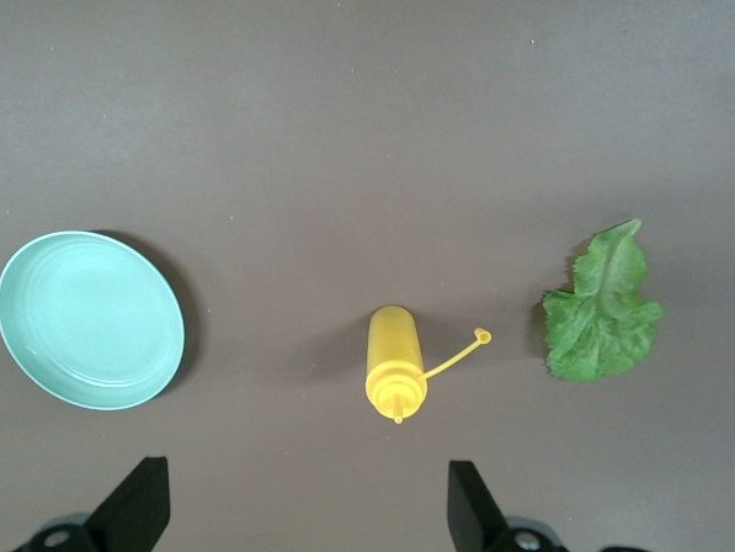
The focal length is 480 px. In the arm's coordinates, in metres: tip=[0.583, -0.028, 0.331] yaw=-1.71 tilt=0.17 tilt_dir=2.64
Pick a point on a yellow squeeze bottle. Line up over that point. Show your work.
Yellow squeeze bottle: pixel (397, 387)
Spot straight below the gripper: (349, 266)
Error right in the picture ≈ 0.040 m
Error up in the picture ≈ -0.059 m
Picture right, in the arm's axes = (cos(yaw), sin(yaw)) = (cos(-1.71), sin(-1.71)) = (-0.139, -0.990)
Picture up, in the arm's axes = (-sin(yaw), cos(yaw)) = (0.990, -0.139)
Move = error right × picture right + error up × picture up = 0.040 × (-0.139, -0.990) + (-0.059) × (0.990, -0.139) = (-0.064, -0.031) m
Goal = tip + move = (0.583, -0.028) + (-0.064, -0.031) = (0.519, -0.059) m
Distance to move = √((-0.064)² + (-0.031)²) = 0.071 m
Lined up to begin with (within 0.02 m)? 0.071 ≥ 0.02, so no
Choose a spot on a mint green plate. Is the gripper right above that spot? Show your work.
Mint green plate: pixel (88, 313)
Spot straight below the gripper: (349, 266)
Error right in the picture ≈ -0.282 m
Error up in the picture ≈ -0.050 m
Picture right, in the arm's axes = (cos(yaw), sin(yaw)) = (cos(-1.71), sin(-1.71)) = (-0.139, -0.990)
Picture up, in the arm's axes = (-sin(yaw), cos(yaw)) = (0.990, -0.139)
Move = error right × picture right + error up × picture up = -0.282 × (-0.139, -0.990) + (-0.050) × (0.990, -0.139) = (-0.010, 0.286) m
Goal = tip + move = (0.583, -0.028) + (-0.010, 0.286) = (0.573, 0.258) m
Distance to move = √((-0.010)² + 0.286²) = 0.286 m
Lined up (within 0.02 m)? 0.286 ≥ 0.02, so no
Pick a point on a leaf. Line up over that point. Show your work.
Leaf: pixel (600, 325)
Spot straight below the gripper: (349, 266)
Error right in the picture ≈ 0.253 m
Error up in the picture ≈ -0.061 m
Picture right, in the arm's axes = (cos(yaw), sin(yaw)) = (cos(-1.71), sin(-1.71)) = (-0.139, -0.990)
Picture up, in the arm's axes = (-sin(yaw), cos(yaw)) = (0.990, -0.139)
Move = error right × picture right + error up × picture up = 0.253 × (-0.139, -0.990) + (-0.061) × (0.990, -0.139) = (-0.096, -0.242) m
Goal = tip + move = (0.583, -0.028) + (-0.096, -0.242) = (0.487, -0.270) m
Distance to move = √((-0.096)² + (-0.242)²) = 0.260 m
Lined up to begin with (within 0.02 m)? 0.260 ≥ 0.02, so no
